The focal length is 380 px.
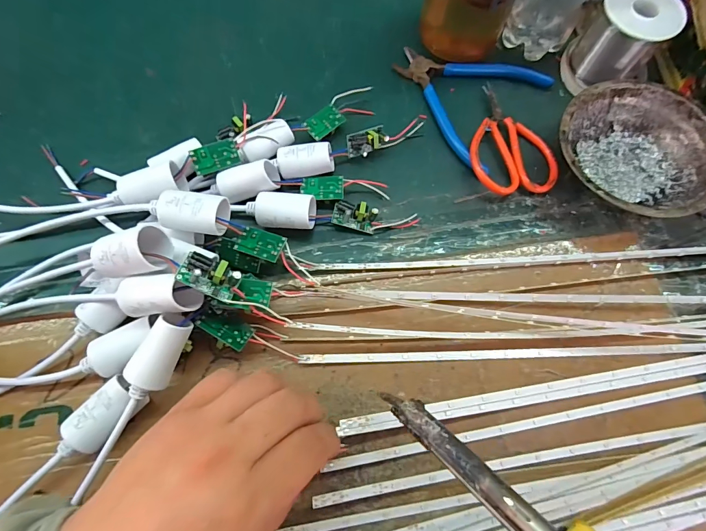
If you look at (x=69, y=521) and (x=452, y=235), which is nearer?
(x=69, y=521)

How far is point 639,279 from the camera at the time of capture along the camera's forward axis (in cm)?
30.6

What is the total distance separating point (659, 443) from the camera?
0.265 metres

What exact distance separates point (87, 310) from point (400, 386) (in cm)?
22.3

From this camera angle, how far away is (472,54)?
386 millimetres

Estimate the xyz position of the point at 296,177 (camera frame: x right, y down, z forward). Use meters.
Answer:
(-0.046, -0.072, 0.313)

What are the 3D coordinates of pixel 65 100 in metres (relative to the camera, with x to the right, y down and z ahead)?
(-0.270, -0.155, 0.355)

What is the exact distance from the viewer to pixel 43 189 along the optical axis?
0.316 metres

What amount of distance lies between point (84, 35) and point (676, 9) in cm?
54.9

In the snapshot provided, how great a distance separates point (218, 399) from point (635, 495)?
0.894 ft

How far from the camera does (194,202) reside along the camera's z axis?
26.3 centimetres

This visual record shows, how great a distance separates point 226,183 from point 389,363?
0.612 feet

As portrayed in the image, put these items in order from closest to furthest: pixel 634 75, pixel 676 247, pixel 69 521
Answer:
pixel 69 521 → pixel 676 247 → pixel 634 75

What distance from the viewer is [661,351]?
0.285 m

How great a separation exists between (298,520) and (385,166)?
0.899 feet

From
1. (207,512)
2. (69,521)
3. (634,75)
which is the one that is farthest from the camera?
(634,75)

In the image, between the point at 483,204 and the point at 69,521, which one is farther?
the point at 483,204

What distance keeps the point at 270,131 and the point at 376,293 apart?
158mm

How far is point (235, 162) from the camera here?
0.994ft

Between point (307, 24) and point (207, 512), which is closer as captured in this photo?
point (207, 512)

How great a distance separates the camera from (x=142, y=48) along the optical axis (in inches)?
14.78

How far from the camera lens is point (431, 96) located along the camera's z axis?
354 mm

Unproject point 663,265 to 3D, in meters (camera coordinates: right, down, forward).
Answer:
(0.254, 0.000, 0.313)
